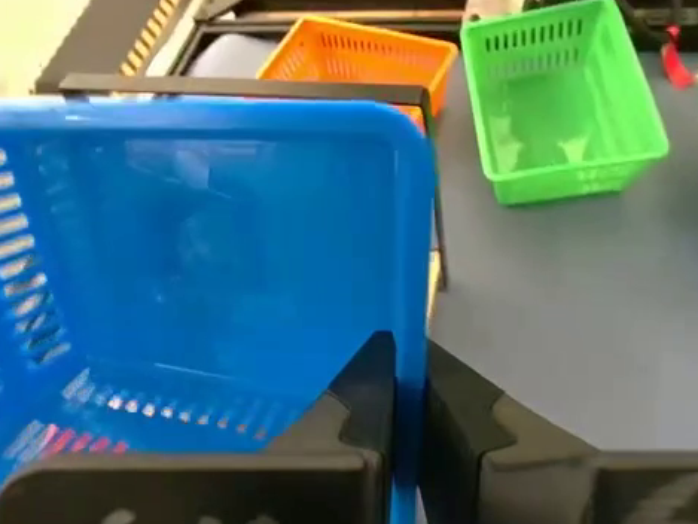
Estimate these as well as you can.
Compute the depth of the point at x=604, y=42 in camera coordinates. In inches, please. 14.3 in
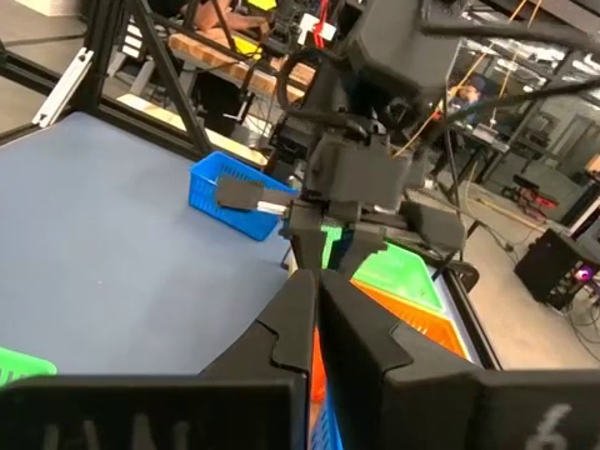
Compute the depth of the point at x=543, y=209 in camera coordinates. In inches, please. 149.5 in
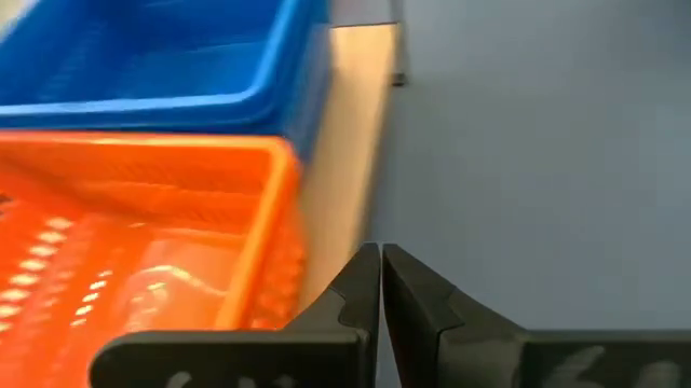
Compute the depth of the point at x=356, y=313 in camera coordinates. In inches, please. 2.5 in
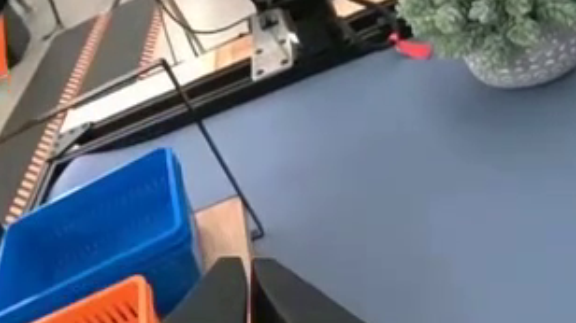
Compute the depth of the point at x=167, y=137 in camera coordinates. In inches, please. 27.9 in
